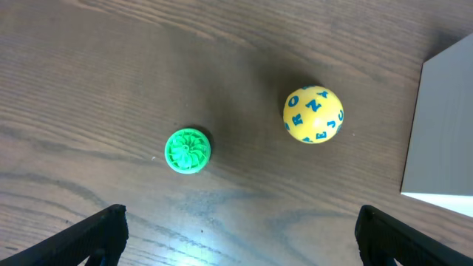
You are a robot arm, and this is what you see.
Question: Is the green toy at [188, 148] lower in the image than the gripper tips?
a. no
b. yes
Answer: a.

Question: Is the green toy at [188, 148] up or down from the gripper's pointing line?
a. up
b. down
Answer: b.

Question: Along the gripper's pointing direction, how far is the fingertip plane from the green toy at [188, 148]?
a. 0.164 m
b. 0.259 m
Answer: a.

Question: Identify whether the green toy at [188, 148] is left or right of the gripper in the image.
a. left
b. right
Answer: a.

